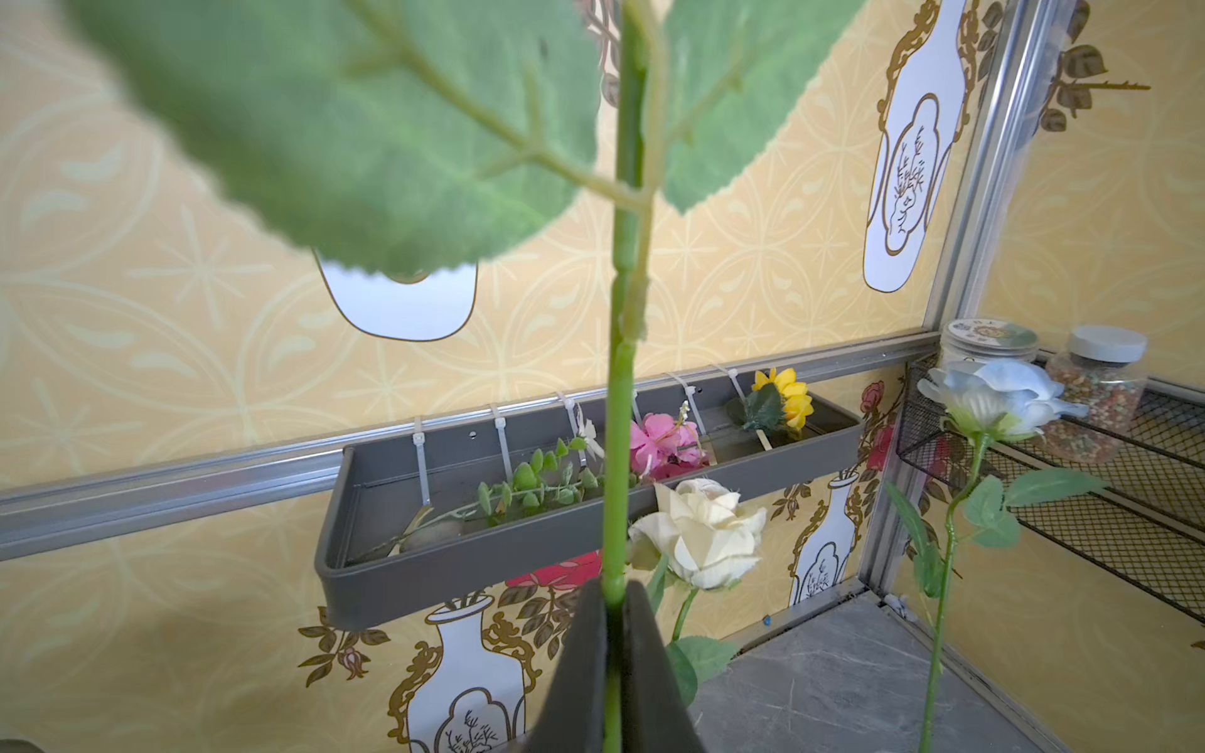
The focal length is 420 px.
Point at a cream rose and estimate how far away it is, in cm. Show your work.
Location: (696, 529)
Opposite edges: (647, 515), (757, 550)
Span in the image = sqrt((757 - 647)^2 + (550 - 515)^2) = 115 px
Real span: about 6.5 cm
Distance from the camera = focal length * real span / span in the image = 420 * 6.5 / 115 = 23.7 cm
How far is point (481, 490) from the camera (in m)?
0.269
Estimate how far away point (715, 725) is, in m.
0.515
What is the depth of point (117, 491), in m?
0.267
